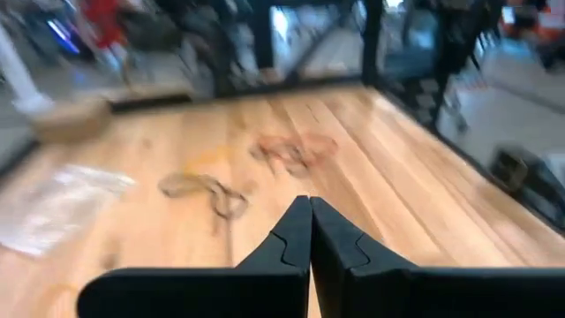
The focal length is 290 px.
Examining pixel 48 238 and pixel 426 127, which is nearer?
pixel 48 238

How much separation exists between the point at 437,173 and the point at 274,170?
0.24 m

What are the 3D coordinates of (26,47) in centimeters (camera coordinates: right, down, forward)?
(-341.0, -151.4, 374.8)

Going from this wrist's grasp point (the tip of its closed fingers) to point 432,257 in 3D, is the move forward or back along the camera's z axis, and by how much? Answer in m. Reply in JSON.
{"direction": "forward", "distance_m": 0.192}

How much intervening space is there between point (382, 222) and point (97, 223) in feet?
1.19

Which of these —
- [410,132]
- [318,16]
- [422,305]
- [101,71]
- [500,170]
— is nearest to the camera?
[422,305]

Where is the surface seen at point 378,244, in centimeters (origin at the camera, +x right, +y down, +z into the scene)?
(2.3, 2.0, 6.9)

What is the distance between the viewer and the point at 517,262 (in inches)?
11.44

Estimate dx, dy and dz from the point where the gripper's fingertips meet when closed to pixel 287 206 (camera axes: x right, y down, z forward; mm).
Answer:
(-7, 39, 268)

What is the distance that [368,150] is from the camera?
476mm

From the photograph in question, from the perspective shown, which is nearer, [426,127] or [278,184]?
[278,184]

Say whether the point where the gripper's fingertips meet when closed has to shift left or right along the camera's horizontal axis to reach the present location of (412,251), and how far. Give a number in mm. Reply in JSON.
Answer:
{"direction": "right", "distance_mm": 129}

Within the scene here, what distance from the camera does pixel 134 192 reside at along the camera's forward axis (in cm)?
41.8

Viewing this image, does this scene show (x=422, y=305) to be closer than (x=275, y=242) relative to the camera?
Yes

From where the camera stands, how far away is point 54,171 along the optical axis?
473 mm

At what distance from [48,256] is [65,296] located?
0.07 meters

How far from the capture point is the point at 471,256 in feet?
0.98

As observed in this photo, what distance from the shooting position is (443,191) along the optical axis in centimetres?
38.6

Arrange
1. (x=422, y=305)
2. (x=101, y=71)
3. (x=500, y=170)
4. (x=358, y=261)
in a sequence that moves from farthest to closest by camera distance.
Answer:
(x=101, y=71) > (x=500, y=170) > (x=358, y=261) > (x=422, y=305)

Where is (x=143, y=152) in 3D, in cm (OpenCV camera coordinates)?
(-25.3, -1.7, 51.1)

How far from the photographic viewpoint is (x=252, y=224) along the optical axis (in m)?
0.35

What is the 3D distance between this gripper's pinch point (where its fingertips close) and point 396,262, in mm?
51

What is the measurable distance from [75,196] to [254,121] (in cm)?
32.9

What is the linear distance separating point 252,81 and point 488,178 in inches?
20.92

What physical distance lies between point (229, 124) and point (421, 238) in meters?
0.40

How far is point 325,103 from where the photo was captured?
644 mm

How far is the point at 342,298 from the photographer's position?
0.07 m
